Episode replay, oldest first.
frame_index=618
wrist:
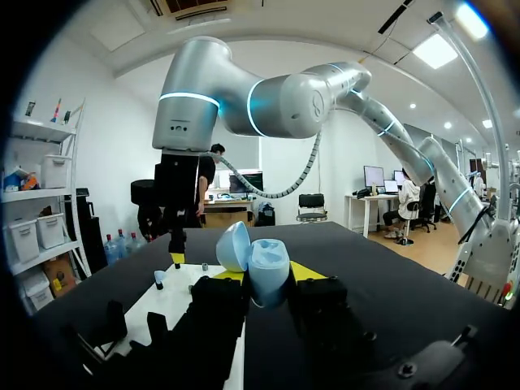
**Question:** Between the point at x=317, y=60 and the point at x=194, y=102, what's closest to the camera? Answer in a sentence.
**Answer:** Of the two, the point at x=317, y=60 and the point at x=194, y=102, the one nearest the camera is the point at x=194, y=102.

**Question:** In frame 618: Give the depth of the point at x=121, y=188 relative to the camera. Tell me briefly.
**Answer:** The camera depth at the point at x=121, y=188 is 168 cm.

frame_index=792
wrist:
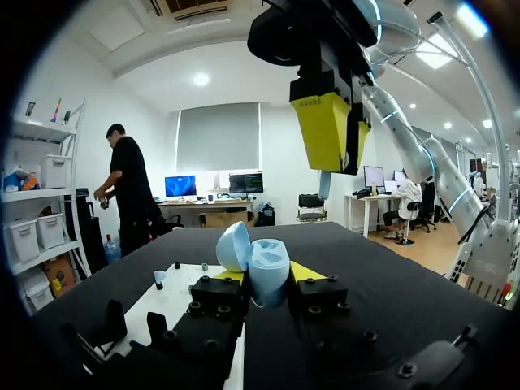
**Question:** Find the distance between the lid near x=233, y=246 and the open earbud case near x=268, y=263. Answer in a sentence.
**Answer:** The direct distance between the lid near x=233, y=246 and the open earbud case near x=268, y=263 works out to 2 cm.

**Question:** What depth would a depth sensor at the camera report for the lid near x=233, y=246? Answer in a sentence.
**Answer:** The lid near x=233, y=246 has a depth from the camera of 9 cm.

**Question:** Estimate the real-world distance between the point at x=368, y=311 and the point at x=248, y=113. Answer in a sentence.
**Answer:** The straight-line distance between the point at x=368, y=311 and the point at x=248, y=113 is 314 cm.

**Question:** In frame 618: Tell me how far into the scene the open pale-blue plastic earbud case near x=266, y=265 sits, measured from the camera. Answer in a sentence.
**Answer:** Measured from the camera, the open pale-blue plastic earbud case near x=266, y=265 is 9 cm away.

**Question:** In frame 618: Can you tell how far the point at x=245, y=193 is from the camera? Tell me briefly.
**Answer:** The camera depth at the point at x=245, y=193 is 265 cm.

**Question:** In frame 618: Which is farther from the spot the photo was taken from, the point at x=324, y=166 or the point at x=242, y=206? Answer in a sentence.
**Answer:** For the point at x=324, y=166 versus the point at x=242, y=206, the deeper object is the point at x=324, y=166.

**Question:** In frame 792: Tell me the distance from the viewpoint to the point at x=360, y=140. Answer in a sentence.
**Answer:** The z-distance from the camera to the point at x=360, y=140 is 9 cm.

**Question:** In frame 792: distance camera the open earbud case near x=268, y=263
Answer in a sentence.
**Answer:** The open earbud case near x=268, y=263 lies at roughly 9 cm from the camera.

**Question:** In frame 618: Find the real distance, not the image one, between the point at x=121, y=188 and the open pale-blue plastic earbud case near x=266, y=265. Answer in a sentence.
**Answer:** The estimated distance from the open pale-blue plastic earbud case near x=266, y=265 to the point at x=121, y=188 is 255 cm.

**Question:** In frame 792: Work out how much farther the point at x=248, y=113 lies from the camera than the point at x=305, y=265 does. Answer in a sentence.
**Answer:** From the viewpoint, the point at x=248, y=113 is farther than the point at x=305, y=265 by approximately 246 cm.

